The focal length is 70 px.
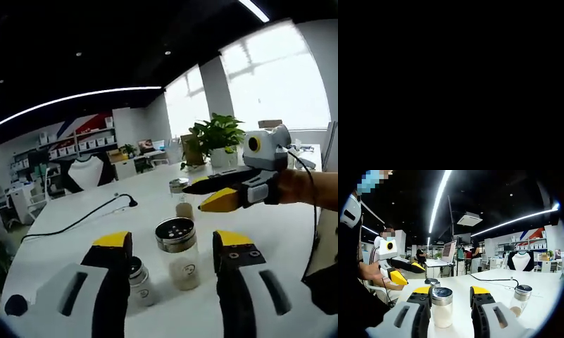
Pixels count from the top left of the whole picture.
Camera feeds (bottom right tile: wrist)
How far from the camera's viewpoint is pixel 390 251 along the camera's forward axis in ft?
0.596

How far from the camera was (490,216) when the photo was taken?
303.6 cm

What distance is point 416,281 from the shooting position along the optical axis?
1.645ft

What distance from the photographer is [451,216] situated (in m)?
0.616

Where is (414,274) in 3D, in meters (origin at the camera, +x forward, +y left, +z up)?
(3.145, 1.778, -1.017)

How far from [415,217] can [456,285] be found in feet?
12.772

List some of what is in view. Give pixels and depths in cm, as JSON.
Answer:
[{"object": "monitor", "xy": [448, 250], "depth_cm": 88.6}]

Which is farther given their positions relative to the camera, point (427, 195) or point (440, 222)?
point (427, 195)

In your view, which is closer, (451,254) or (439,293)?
(439,293)

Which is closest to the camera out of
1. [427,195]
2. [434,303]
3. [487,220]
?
[434,303]

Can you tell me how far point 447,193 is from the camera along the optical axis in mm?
1878

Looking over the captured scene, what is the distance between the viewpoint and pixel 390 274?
126 millimetres

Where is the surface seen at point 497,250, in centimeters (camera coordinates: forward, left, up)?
(484.3, -355.6, 23.8)

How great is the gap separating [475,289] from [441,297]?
7.6cm

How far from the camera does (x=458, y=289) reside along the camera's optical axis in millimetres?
404

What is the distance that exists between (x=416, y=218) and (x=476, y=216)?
294.0cm

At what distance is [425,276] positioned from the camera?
9.897 ft

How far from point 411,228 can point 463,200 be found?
3.872m
